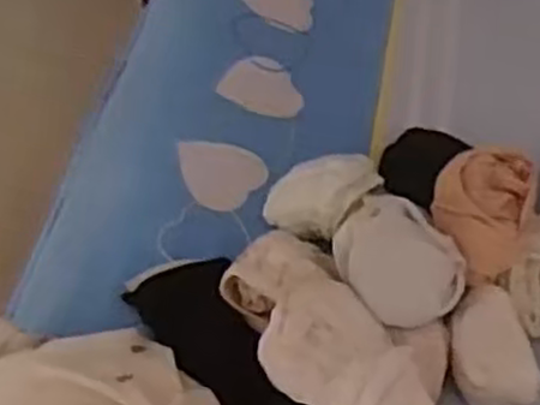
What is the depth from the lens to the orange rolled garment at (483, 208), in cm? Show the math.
Opposite edges: (482, 147), (482, 284)
True size across the line of sight: about 8.6 cm
Apparent size = 284 - 147 = 137 px
Focal length: about 880 px
Depth = focal length * true size / apparent size = 880 * 8.6 / 137 = 55.2 cm
